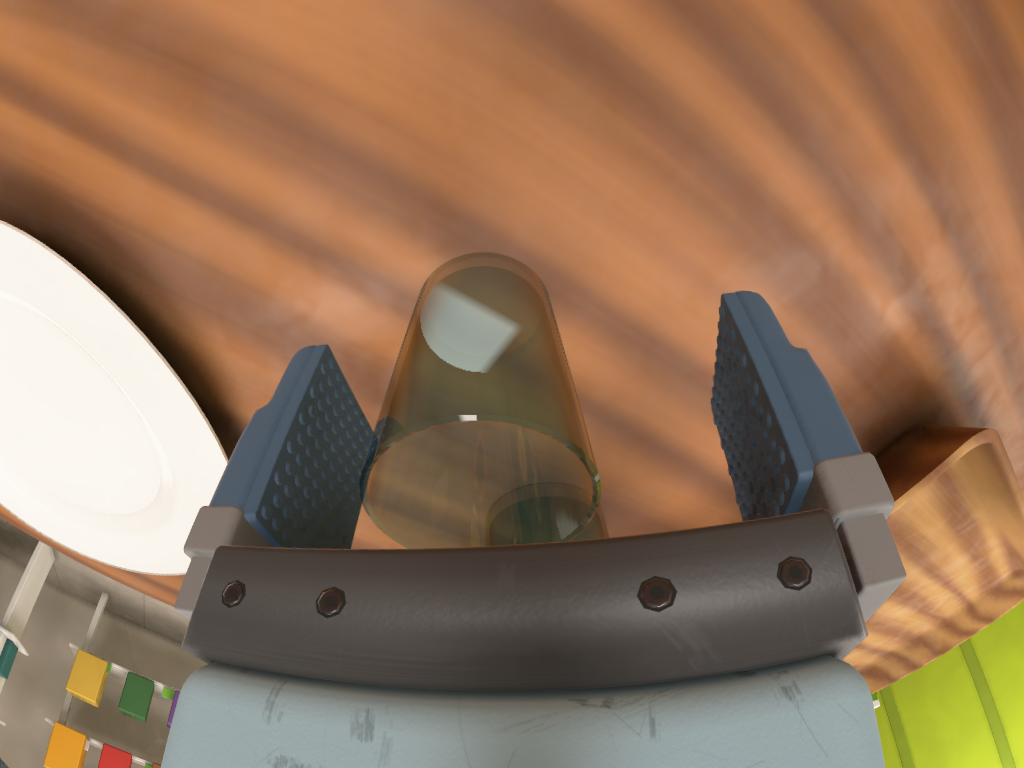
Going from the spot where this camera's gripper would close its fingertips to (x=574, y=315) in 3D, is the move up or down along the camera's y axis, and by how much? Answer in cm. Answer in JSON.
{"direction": "up", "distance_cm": 2.4}

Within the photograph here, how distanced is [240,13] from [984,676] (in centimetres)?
384.7

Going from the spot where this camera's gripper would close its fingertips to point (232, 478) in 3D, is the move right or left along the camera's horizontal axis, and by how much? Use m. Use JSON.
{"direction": "left", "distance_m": 0.061}

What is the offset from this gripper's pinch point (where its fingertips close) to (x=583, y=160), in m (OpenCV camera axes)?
(0.019, -0.071, 0.029)

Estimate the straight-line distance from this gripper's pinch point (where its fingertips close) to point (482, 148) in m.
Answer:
0.079

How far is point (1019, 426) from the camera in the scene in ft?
0.857

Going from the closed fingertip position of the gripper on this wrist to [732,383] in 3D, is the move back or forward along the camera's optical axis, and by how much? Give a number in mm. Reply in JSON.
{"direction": "back", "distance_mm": 23}

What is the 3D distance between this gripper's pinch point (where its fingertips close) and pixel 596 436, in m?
0.119

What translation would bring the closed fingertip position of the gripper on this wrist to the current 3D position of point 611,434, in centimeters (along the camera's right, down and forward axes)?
(4.2, 2.6, 11.0)

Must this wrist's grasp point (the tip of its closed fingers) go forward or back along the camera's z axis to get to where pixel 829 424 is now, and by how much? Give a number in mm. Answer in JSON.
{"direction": "back", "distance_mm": 53}

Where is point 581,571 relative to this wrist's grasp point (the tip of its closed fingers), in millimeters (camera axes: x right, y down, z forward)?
(5, 26, -69)

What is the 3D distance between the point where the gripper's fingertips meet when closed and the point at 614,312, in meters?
0.080

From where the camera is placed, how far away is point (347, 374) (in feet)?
0.702

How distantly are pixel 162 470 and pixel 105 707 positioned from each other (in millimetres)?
3198

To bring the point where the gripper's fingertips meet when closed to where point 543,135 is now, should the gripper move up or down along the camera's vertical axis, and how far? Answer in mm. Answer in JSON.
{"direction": "up", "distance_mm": 77}

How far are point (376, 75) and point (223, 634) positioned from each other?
0.153 metres

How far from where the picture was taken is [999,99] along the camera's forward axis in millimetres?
128

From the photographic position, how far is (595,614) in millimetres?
58

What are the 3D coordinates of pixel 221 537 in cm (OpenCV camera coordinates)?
(-5.3, 2.8, 8.3)

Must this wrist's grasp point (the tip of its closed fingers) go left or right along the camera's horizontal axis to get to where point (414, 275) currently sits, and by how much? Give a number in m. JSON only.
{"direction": "left", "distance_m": 0.039}
